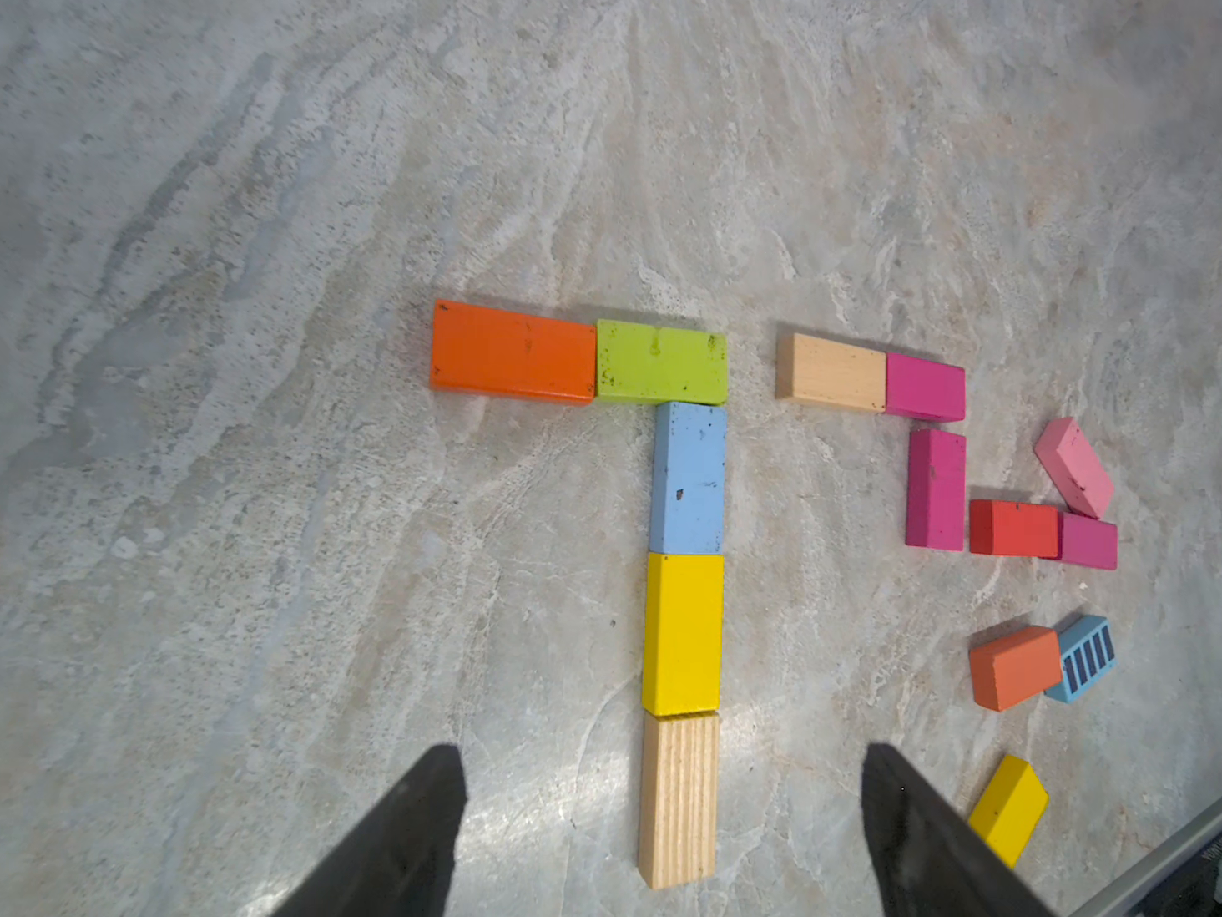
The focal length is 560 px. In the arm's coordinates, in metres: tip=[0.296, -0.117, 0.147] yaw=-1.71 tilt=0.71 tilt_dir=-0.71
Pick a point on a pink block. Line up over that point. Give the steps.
Pink block: at (1063, 450)
Where the gripper would land: (518, 623)
Gap right in the picture ≈ 0.330 m
Gap up in the picture ≈ 0.078 m
Picture right, in the arm's axes = (cos(yaw), sin(yaw)) = (cos(-1.71), sin(-1.71)) = (-0.139, -0.990)
Picture up, in the arm's axes = (-sin(yaw), cos(yaw)) = (0.990, -0.139)
Move = gap right × picture right + gap up × picture up = 0.330 × (-0.139, -0.990) + 0.078 × (0.990, -0.139) = (0.031, -0.338) m
New position = tip + move = (0.296, -0.117) + (0.031, -0.338) = (0.327, -0.455) m
Length of the move = √(0.031² + (-0.338)²) = 0.339 m
Lined up before moving (within 0.02 m)? 0.339 ≥ 0.02, so no
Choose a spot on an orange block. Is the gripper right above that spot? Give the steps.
Orange block: at (502, 352)
Where the gripper would land: (518, 623)
Gap right in the picture ≈ -0.012 m
Gap up in the picture ≈ 0.096 m
Picture right, in the arm's axes = (cos(yaw), sin(yaw)) = (cos(-1.71), sin(-1.71)) = (-0.139, -0.990)
Picture up, in the arm's axes = (-sin(yaw), cos(yaw)) = (0.990, -0.139)
Move = gap right × picture right + gap up × picture up = -0.012 × (-0.139, -0.990) + 0.096 × (0.990, -0.139) = (0.097, -0.001) m
New position = tip + move = (0.296, -0.117) + (0.097, -0.001) = (0.393, -0.118) m
Length of the move = √(0.097² + (-0.001)²) = 0.097 m
Lined up (within 0.02 m)? 0.097 ≥ 0.02, so no
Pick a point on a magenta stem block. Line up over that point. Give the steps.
Magenta stem block: at (936, 503)
Where the gripper would land: (518, 623)
Gap right in the picture ≈ 0.215 m
Gap up in the picture ≈ 0.045 m
Picture right, in the arm's axes = (cos(yaw), sin(yaw)) = (cos(-1.71), sin(-1.71)) = (-0.139, -0.990)
Picture up, in the arm's axes = (-sin(yaw), cos(yaw)) = (0.990, -0.139)
Move = gap right × picture right + gap up × picture up = 0.215 × (-0.139, -0.990) + 0.045 × (0.990, -0.139) = (0.015, -0.219) m
New position = tip + move = (0.296, -0.117) + (0.015, -0.219) = (0.311, -0.336) m
Length of the move = √(0.015² + (-0.219)²) = 0.220 m
Lined up before moving (within 0.02 m)? 0.220 ≥ 0.02, so no
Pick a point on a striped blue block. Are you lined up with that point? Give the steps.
Striped blue block: at (1086, 638)
Where the gripper would land: (518, 623)
Gap right in the picture ≈ 0.345 m
Gap up in the picture ≈ -0.031 m
Picture right, in the arm's axes = (cos(yaw), sin(yaw)) = (cos(-1.71), sin(-1.71)) = (-0.139, -0.990)
Picture up, in the arm's axes = (-sin(yaw), cos(yaw)) = (0.990, -0.139)
Move = gap right × picture right + gap up × picture up = 0.345 × (-0.139, -0.990) + (-0.031) × (0.990, -0.139) = (-0.079, -0.337) m
New position = tip + move = (0.296, -0.117) + (-0.079, -0.337) = (0.217, -0.454) m
Length of the move = √((-0.079)² + (-0.337)²) = 0.346 m
Lined up (within 0.02 m)? 0.346 ≥ 0.02, so no
